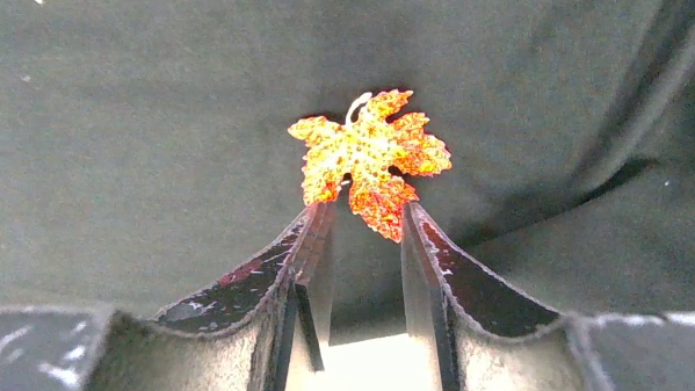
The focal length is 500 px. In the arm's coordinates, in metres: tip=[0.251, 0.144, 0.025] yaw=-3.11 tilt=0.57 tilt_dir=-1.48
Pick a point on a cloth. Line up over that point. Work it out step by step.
Cloth: pixel (600, 2)
Where the gripper would land: (364, 207)
Gap right in the image ≈ 0.064 m
Gap up in the image ≈ 0.061 m
Image right, in the arm's axes = (cos(yaw), sin(yaw)) = (cos(-3.11), sin(-3.11)) = (-1.000, -0.032)
Image up, in the arm's axes = (-sin(yaw), cos(yaw)) = (0.032, -1.000)
Move = gap right * image right + gap up * image up = 0.064 * (-1.000, -0.032) + 0.061 * (0.032, -1.000) = (-0.062, -0.063) m
Goal = tip + move = (0.251, 0.144) + (-0.062, -0.063) = (0.189, 0.081) m
Length of the move = sqrt((-0.062)^2 + (-0.063)^2) = 0.088 m
Already lined up (within 0.02 m)? 0.088 >= 0.02, so no
